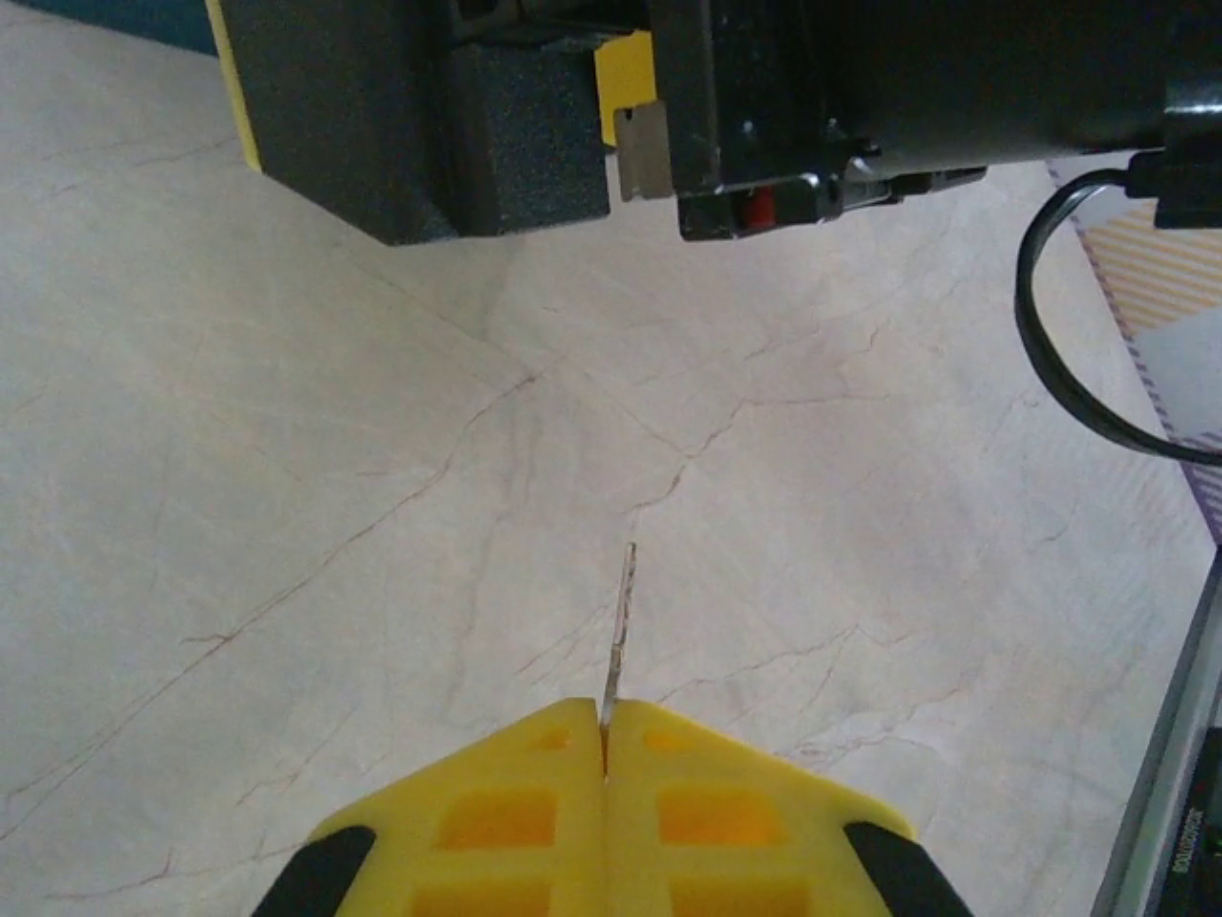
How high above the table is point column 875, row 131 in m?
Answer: 0.121 meters
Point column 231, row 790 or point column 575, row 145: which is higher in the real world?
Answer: point column 575, row 145
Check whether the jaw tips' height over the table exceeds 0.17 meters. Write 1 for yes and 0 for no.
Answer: 0
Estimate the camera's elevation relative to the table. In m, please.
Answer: 0.159 meters
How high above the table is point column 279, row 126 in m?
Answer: 0.070 meters
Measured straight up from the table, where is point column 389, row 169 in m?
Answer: 0.087 meters
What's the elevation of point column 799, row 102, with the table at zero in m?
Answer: 0.119 meters
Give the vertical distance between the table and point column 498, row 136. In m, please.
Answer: 0.098 meters
